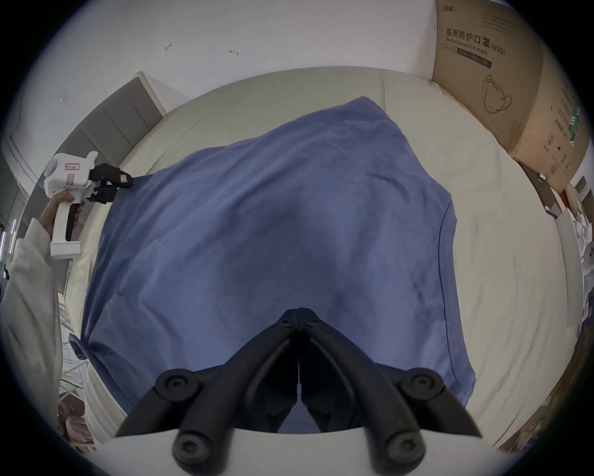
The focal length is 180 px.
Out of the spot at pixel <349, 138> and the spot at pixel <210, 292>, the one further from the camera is the spot at pixel <349, 138>.
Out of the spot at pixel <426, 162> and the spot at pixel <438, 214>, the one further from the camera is the spot at pixel <426, 162>.
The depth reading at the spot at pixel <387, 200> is 17 cm.
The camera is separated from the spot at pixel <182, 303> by 16 cm.
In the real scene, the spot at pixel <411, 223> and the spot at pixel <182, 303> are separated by 26 cm, point to point.
